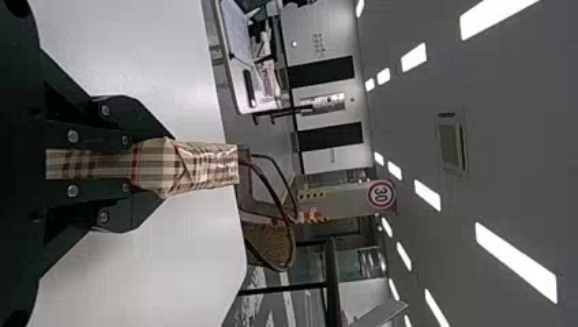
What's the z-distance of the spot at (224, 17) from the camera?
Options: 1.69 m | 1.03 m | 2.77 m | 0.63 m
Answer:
1.03 m
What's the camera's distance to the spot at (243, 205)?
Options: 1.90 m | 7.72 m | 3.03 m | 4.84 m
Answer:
1.90 m
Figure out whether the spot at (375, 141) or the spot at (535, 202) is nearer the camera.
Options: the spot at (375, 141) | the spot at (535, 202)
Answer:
the spot at (535, 202)
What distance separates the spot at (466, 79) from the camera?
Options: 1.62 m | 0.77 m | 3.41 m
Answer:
3.41 m
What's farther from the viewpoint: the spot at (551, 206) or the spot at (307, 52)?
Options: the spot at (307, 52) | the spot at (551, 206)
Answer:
the spot at (307, 52)
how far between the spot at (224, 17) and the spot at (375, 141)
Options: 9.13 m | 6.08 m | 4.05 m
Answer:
9.13 m
